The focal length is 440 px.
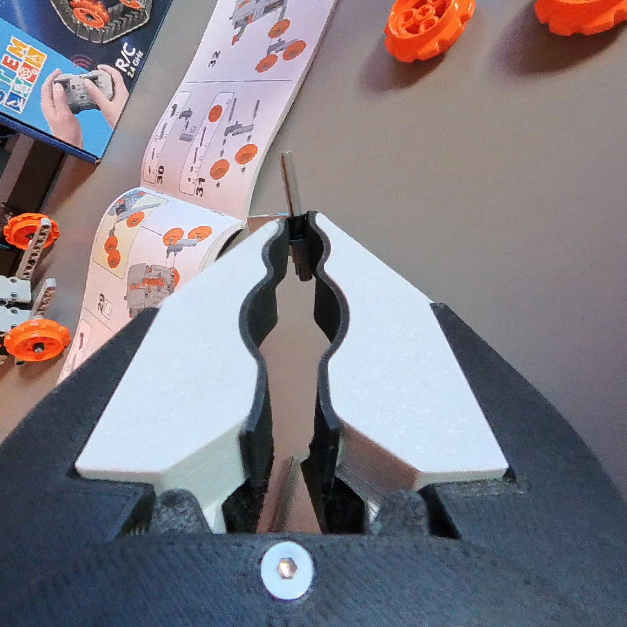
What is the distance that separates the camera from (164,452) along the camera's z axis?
69 mm

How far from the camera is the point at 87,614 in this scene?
0.166 ft

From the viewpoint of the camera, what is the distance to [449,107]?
178 millimetres

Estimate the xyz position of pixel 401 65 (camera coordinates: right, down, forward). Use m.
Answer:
(0.041, -0.118, 0.197)

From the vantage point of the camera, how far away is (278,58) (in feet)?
0.813

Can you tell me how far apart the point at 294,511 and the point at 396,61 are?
20.5cm

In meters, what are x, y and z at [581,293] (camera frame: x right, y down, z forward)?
(0.084, -0.008, 0.141)

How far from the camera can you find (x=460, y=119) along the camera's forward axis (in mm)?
175

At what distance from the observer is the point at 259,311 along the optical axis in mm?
101

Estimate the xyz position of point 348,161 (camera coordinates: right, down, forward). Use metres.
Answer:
(0.017, -0.075, 0.205)

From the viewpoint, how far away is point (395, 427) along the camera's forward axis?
0.073m

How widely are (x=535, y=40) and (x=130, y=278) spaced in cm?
24.3

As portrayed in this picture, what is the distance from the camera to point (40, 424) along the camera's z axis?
0.073m

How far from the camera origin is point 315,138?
221 mm
